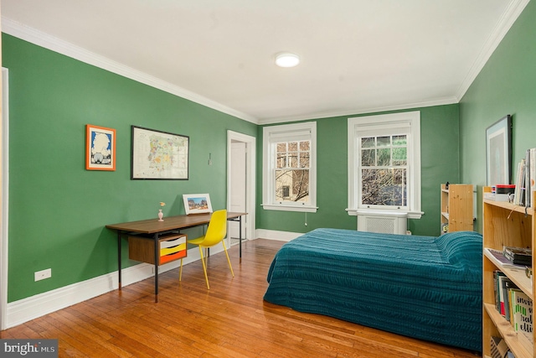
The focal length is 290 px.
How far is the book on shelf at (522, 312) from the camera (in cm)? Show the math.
Endpoints: (520, 290), (524, 337)
Real span ≈ 26.3 cm
Span in pixels = √((524 - 520)² + (337 - 290)²) = 47 px
Depth = focal length × real span / span in pixels = 290 × 26.3 / 47 = 162.3 cm
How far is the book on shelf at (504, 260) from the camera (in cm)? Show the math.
Endpoints: (485, 248), (518, 269)
Real span ≈ 22.8 cm
Span in pixels = √((518 - 485)² + (269 - 248)²) = 39 px
Depth = focal length × real span / span in pixels = 290 × 22.8 / 39 = 169.5 cm
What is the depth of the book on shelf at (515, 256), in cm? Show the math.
Endpoints: (503, 254), (532, 256)
Real span ≈ 15.8 cm
Span in pixels = √((532 - 503)² + (256 - 254)²) = 29 px
Depth = focal length × real span / span in pixels = 290 × 15.8 / 29 = 158.0 cm
